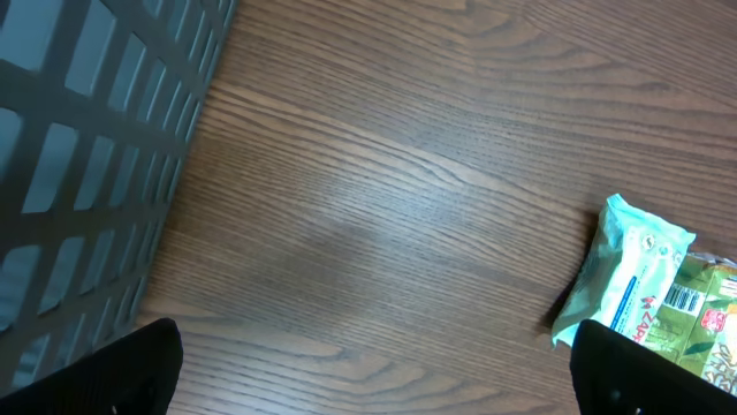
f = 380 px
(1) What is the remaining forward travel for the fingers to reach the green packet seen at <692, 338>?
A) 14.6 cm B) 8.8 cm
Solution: A) 14.6 cm
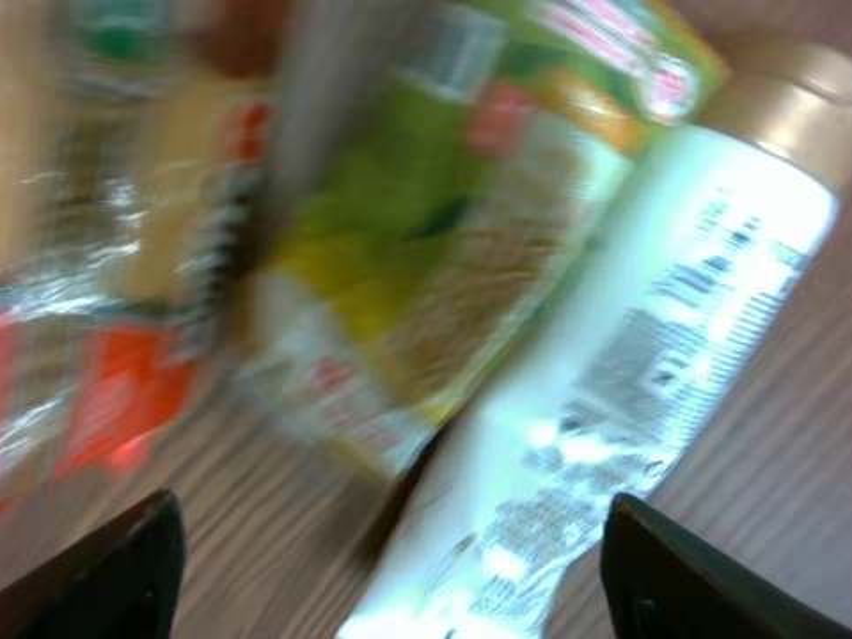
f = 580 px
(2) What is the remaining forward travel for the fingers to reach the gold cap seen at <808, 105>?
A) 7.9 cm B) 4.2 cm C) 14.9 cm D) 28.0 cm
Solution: A) 7.9 cm
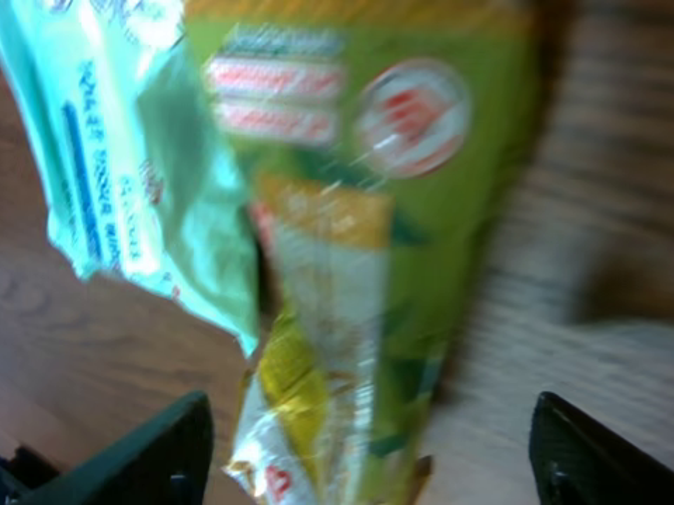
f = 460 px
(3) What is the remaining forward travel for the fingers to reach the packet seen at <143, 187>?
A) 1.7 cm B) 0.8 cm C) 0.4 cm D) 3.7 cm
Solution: D) 3.7 cm
